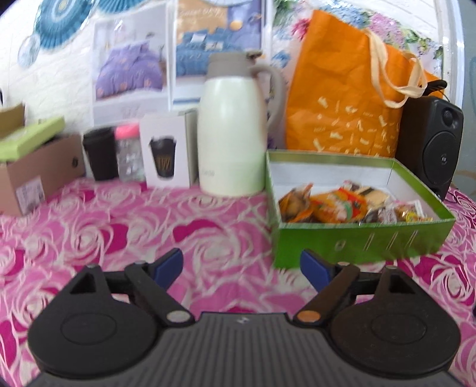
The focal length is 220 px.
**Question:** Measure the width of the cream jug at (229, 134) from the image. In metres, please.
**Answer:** 0.125 m

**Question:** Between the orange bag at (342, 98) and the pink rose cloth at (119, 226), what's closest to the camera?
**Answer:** the pink rose cloth

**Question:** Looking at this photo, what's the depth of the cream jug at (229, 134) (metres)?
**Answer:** 0.352 m

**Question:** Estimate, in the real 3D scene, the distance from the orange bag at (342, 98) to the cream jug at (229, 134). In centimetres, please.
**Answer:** 22.8 cm

